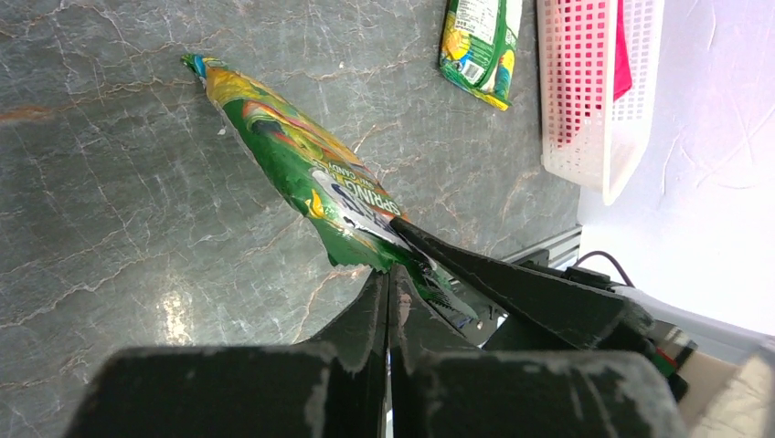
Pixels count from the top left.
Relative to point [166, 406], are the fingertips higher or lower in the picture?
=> higher
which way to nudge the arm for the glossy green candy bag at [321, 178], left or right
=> left
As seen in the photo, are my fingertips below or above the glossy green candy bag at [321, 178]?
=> below
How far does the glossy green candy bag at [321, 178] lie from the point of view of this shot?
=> 0.150m
